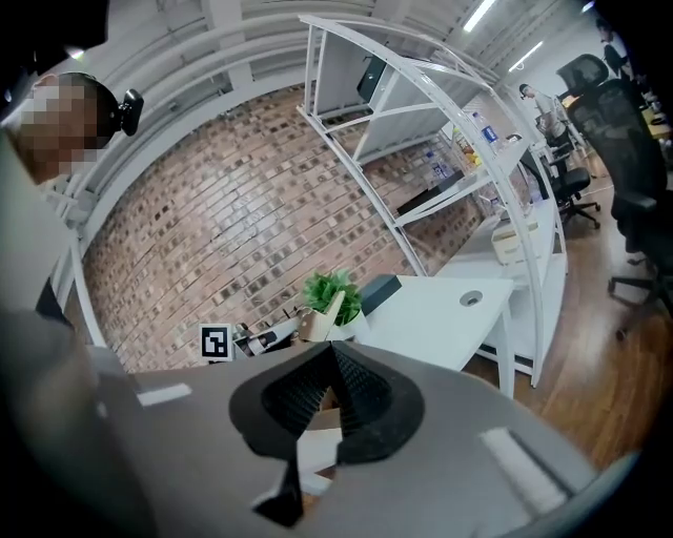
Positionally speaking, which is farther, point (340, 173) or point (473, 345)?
point (340, 173)

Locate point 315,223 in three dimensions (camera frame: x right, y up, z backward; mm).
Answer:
(-97, 212, -801)

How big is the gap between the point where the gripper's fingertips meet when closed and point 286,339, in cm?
20.5

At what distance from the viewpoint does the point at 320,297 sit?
1.623 feet

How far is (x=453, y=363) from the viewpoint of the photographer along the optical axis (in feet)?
0.805

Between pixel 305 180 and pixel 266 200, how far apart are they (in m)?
0.235

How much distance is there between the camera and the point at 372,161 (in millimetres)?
871

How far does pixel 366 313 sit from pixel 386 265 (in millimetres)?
320

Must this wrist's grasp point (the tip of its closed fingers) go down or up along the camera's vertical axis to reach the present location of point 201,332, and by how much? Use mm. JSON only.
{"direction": "down", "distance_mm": 66}

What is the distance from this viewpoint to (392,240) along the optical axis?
34.21 inches

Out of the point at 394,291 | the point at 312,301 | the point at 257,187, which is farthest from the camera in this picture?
the point at 257,187

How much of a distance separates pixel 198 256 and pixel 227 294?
26.3 centimetres

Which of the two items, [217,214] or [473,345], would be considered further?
[217,214]

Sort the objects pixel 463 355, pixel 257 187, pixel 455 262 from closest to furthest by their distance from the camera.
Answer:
pixel 463 355 → pixel 257 187 → pixel 455 262

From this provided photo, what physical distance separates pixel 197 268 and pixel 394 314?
962 mm

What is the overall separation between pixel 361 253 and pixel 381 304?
290 mm

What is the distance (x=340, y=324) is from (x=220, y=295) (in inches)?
24.87

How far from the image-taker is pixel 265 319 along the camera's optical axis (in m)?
0.737

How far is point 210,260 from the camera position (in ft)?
2.293

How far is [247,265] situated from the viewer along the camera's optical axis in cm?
73.5

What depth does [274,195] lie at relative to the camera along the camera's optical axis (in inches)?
30.30

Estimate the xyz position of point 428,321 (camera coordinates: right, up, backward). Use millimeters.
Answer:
(268, -162, -402)

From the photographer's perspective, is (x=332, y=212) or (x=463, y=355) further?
(x=332, y=212)

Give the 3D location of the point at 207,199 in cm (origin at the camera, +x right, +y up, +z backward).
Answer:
(-69.8, 35.9, -70.2)

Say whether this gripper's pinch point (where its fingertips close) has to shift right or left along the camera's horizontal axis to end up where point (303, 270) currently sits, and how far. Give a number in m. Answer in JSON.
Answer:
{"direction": "left", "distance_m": 0.149}

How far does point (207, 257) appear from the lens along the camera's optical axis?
27.41 inches

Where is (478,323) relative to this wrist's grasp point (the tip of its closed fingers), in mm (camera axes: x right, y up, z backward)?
(335, -81, -170)
